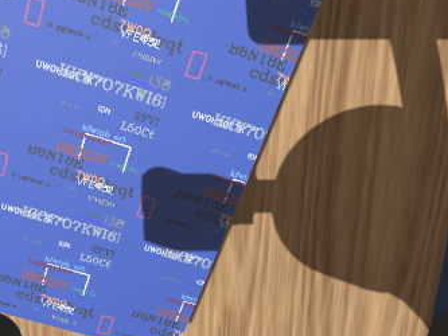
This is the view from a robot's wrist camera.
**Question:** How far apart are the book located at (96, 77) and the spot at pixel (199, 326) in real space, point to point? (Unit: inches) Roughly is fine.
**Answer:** 5in

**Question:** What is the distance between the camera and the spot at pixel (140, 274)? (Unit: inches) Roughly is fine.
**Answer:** 8in

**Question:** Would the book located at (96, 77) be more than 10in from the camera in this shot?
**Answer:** no

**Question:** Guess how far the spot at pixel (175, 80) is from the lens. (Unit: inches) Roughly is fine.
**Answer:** 7in

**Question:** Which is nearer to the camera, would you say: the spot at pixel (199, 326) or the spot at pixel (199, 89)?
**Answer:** the spot at pixel (199, 89)

